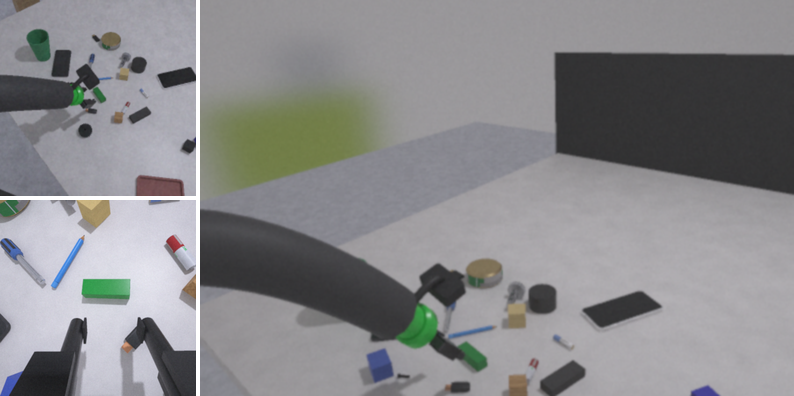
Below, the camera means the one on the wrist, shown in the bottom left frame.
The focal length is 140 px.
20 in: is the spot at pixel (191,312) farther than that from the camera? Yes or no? No
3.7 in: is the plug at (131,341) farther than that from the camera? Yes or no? Yes
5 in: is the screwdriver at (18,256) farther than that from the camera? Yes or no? Yes
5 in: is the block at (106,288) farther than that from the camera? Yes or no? Yes
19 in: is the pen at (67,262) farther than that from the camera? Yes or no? No
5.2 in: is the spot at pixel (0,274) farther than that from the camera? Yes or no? Yes
